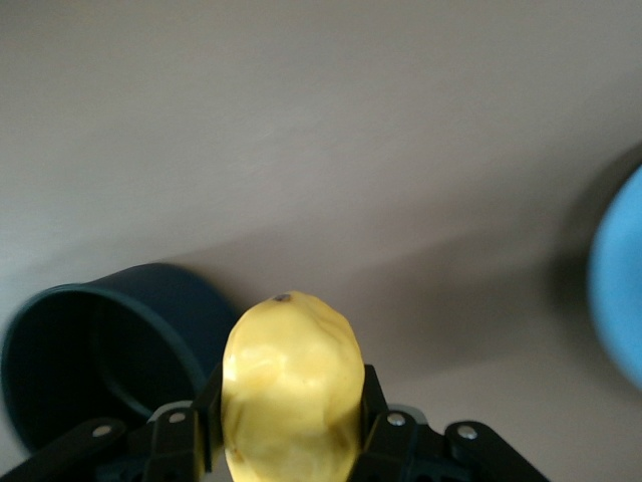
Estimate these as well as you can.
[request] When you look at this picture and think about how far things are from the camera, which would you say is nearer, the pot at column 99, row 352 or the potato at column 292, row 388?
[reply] potato
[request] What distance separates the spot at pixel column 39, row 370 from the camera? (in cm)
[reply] 30.9
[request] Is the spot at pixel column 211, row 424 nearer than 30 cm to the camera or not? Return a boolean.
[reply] true
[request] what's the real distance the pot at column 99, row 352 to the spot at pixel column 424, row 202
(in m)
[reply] 0.315
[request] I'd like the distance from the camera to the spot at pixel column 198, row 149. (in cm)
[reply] 30.2
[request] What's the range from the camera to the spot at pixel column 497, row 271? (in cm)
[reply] 26.7
